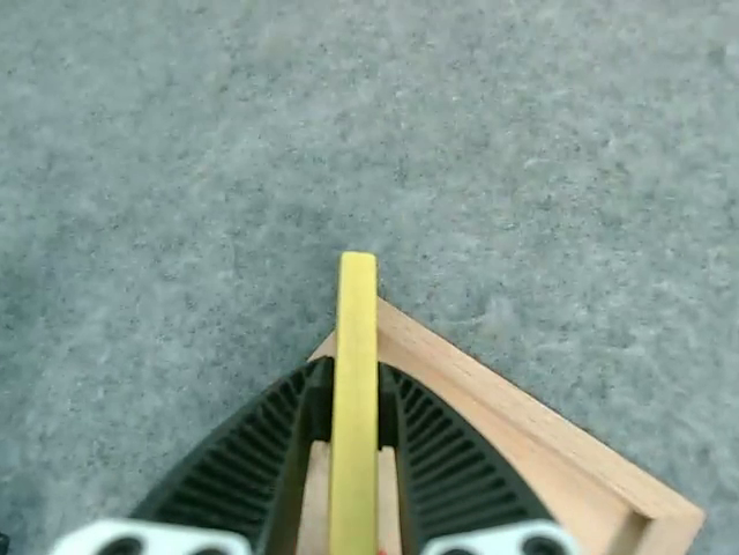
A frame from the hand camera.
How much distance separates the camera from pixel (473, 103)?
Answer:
about 234 mm
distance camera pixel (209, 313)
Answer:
about 204 mm
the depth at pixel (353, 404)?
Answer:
about 114 mm
